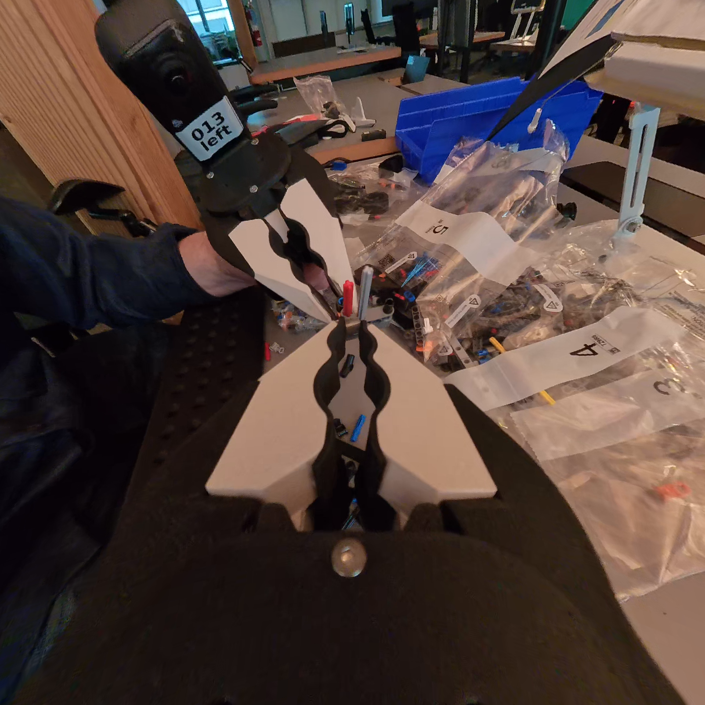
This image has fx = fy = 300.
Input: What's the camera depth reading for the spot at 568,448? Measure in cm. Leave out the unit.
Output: 20.6
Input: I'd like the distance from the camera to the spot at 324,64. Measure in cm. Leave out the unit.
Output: 144.5
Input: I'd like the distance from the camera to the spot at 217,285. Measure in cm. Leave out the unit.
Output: 34.5
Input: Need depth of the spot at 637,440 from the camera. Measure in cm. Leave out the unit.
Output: 19.6
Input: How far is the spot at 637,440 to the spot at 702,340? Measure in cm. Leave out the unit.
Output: 9.3
